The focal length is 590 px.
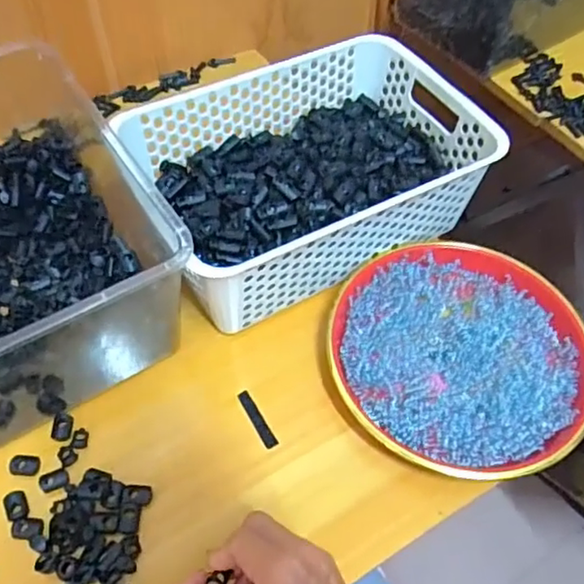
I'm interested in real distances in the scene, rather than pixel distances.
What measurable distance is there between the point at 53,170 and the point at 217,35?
31.0 cm

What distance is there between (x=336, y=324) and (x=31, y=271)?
29.1 cm

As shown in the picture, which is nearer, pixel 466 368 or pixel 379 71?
pixel 466 368

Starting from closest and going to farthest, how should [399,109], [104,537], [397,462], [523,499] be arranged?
1. [104,537]
2. [397,462]
3. [399,109]
4. [523,499]

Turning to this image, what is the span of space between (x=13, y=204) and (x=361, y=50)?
38.0 centimetres

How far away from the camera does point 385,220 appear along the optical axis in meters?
0.499

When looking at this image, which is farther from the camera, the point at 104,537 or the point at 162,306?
the point at 162,306

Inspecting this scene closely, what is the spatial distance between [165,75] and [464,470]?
578 millimetres

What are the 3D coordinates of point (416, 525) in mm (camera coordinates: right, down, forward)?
(93, 174, 438)

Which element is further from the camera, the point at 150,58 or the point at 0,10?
the point at 150,58

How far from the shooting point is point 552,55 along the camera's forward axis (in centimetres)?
77.3

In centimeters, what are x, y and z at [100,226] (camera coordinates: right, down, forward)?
(-18.1, -6.2, 55.6)

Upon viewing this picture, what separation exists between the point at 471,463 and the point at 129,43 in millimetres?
590

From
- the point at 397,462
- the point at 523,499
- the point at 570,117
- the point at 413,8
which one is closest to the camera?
the point at 397,462

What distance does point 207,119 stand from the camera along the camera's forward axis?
566mm

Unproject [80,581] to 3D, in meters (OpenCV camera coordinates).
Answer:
(-0.144, 0.198, 0.401)

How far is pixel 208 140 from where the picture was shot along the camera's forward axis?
1.902 feet

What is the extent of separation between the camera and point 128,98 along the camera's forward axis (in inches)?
28.34

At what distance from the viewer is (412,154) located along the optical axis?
58.0 centimetres

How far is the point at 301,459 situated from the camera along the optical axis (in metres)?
0.466

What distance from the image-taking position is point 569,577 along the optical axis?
893 millimetres

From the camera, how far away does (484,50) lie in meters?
0.749

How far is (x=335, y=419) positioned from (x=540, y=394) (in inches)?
6.64
